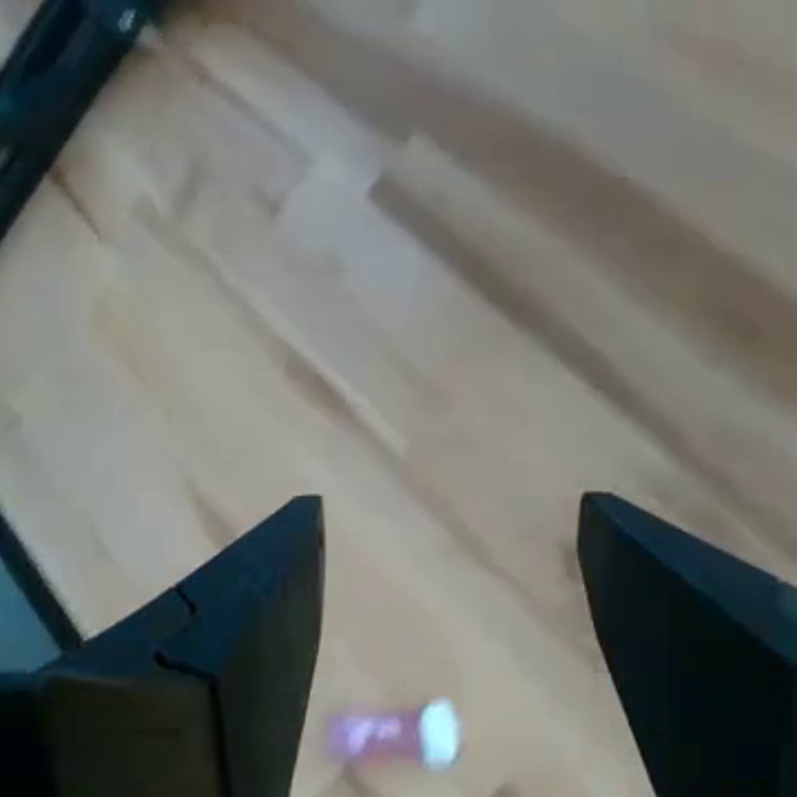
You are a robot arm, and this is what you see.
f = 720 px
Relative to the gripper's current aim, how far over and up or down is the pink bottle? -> Left 0 centimeters, then down 22 centimeters
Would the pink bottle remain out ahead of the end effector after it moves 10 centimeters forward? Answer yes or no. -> Yes
